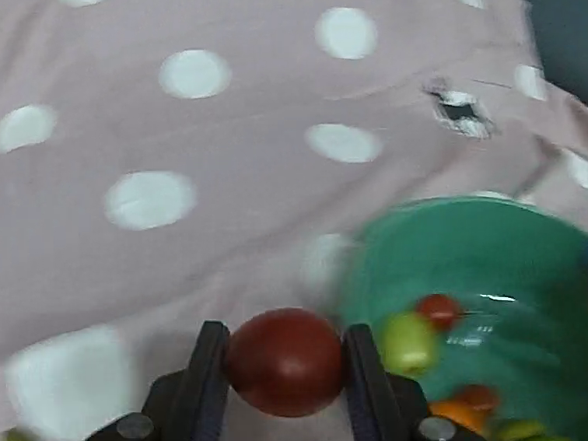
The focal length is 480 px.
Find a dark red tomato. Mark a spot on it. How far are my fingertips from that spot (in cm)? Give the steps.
Where the fingertips would meet: at (290, 342), depth ≈ 13.1 cm
Dark red tomato: at (283, 360), depth ≈ 10.4 cm
Ahead = object depth − fingertip depth = 10.4 − 13.1 = -2.7 cm
Right of the fingertips ≈ -0.2 cm
Down from the fingertips ≈ -0.3 cm
Total distance = √(ahead² + right² + down²) = √((-2.7)² + (-0.2)² + (-0.3)²) = 2.7 cm
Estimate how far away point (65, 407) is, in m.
0.225
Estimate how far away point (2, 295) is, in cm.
28.4
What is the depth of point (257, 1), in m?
0.547
